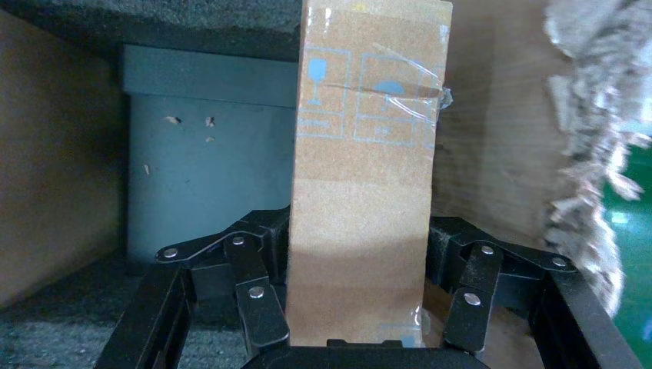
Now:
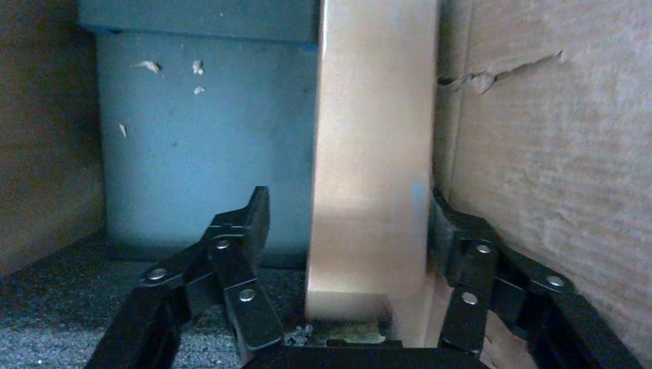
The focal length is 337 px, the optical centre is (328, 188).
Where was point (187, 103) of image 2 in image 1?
[199, 149]
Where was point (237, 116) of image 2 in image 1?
[239, 160]
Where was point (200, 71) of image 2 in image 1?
[211, 125]
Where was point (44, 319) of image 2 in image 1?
[86, 318]
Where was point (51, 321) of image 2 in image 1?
[93, 320]
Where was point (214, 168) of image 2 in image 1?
[218, 201]
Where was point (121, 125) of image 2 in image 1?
[145, 165]
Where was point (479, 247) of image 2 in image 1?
on the gripper
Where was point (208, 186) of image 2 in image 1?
[213, 215]
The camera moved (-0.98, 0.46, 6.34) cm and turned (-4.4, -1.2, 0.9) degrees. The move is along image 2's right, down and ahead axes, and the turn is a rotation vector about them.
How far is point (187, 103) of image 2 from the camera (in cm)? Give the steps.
Match in image 1: (199, 149)
Lens distortion: small
Corrected for the turn = (199, 149) rotated by (4.4, 1.2, -0.9) degrees = (205, 125)
Parallax in y = 125 − 103 = 22 px
Pixels from centre = 125 − 188 = -63 px
Depth = (focal length × move down − pixels from centre × move ahead) ÷ parallax = (337 × 0.46 − (-63) × 6.34) ÷ 22 = (155.02 − (-399.42)) ÷ 22 = 554.44 ÷ 22 = 25.2 cm
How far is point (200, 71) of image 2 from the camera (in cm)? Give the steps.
Match in image 1: (211, 125)
Lens distortion: small
Corrected for the turn = (211, 125) rotated by (4.4, 1.2, -0.9) degrees = (216, 100)
Parallax in y = 100 − 71 = 29 px
Pixels from centre = 100 − 188 = -88 px
Depth = (focal length × move down − pixels from centre × move ahead) ÷ parallax = (337 × 0.46 − (-88) × 6.34) ÷ 29 = (155.02 − (-557.92)) ÷ 29 = 712.94 ÷ 29 = 24.6 cm
